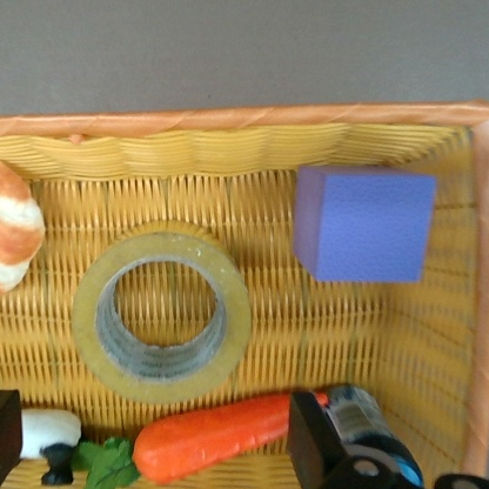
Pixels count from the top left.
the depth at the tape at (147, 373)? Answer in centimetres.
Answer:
Somewhere near 29.5 cm.
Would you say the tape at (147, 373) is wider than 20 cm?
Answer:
nope
